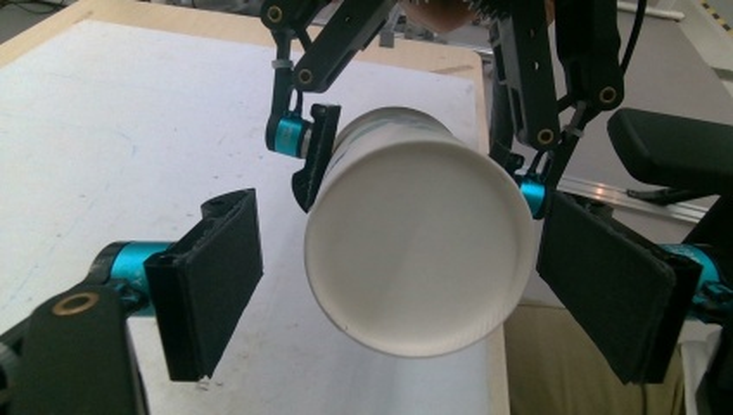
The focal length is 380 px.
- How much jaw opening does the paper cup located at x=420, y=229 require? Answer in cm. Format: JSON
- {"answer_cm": 4.9}
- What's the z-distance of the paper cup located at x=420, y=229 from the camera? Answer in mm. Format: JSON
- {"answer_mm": 88}
